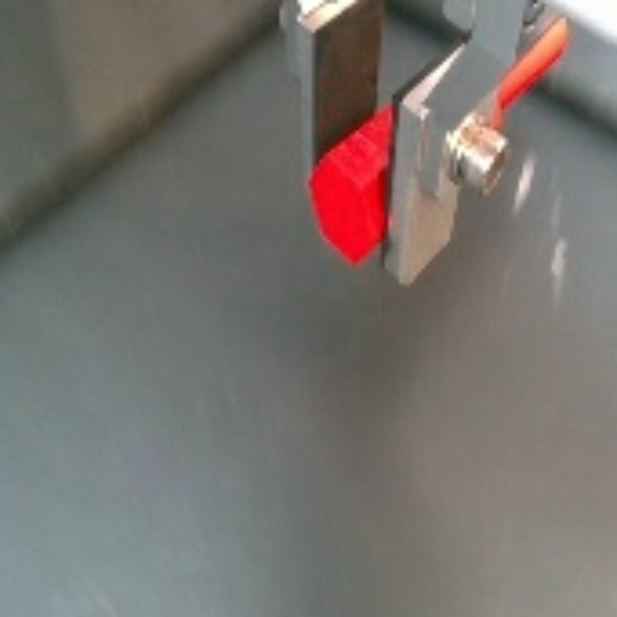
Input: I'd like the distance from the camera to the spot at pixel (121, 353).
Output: 16.2 cm.
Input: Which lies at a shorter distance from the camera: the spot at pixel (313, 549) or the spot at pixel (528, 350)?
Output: The spot at pixel (313, 549).
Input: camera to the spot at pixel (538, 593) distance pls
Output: 12.9 cm.
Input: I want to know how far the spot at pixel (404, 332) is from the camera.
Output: 16.6 cm.
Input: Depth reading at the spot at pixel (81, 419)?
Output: 15.2 cm.
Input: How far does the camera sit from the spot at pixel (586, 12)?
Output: 6.8 cm.
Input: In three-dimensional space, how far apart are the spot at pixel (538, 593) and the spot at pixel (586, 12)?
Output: 10.0 cm.
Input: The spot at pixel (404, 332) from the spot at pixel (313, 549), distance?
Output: 5.6 cm.
